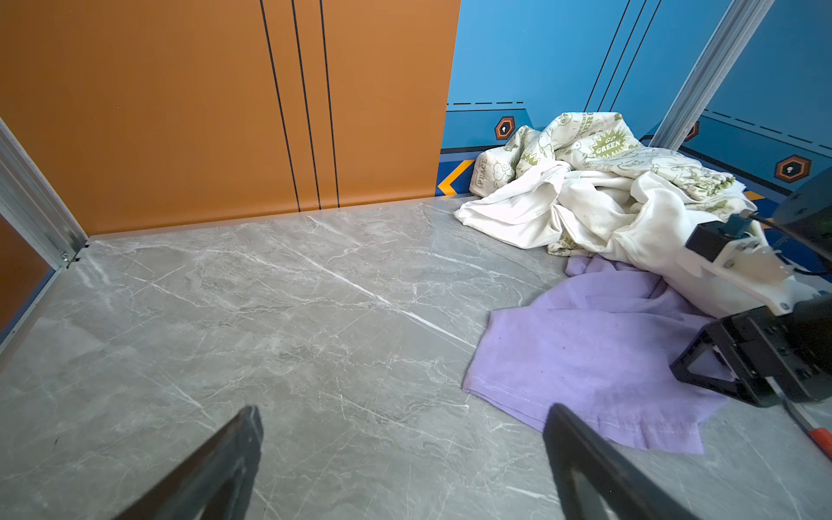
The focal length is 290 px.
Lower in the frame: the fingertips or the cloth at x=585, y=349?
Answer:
The fingertips.
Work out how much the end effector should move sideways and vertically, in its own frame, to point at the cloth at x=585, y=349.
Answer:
Right: 21.7 cm, down: 16.3 cm.
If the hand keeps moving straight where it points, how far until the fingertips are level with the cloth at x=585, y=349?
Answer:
20.1 cm.
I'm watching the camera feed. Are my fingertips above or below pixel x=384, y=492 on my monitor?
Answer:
Above.
